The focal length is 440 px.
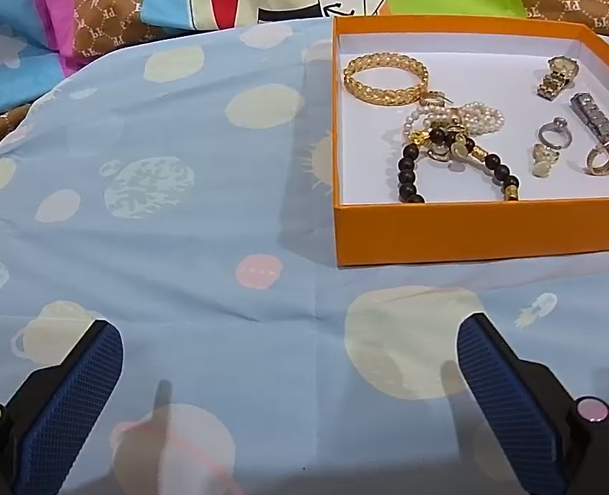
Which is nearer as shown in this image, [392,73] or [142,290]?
[142,290]

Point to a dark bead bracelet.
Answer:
(431, 169)

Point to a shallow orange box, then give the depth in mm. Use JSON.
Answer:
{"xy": [525, 231], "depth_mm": 157}

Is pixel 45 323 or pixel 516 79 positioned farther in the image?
pixel 516 79

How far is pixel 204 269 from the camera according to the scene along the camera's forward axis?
7.33 inches

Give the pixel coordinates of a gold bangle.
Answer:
(385, 77)

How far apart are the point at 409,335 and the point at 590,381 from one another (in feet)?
0.234

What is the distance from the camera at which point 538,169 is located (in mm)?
201

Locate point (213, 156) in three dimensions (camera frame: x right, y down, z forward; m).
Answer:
(-0.050, -0.050, 0.238)

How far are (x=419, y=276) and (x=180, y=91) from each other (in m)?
0.219

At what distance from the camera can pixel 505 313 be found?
0.154 m

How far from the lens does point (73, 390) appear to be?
0.266 ft

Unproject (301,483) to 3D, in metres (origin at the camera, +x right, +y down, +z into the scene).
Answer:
(0.000, 0.074, 0.124)

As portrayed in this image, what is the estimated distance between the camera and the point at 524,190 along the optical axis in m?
0.198

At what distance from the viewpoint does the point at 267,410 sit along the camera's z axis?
0.143m

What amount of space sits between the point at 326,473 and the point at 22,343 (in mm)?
138

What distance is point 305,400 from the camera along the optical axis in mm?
144

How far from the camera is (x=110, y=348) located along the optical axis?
0.102 metres

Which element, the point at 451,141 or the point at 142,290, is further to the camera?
the point at 451,141

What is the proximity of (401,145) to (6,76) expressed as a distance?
1.615ft
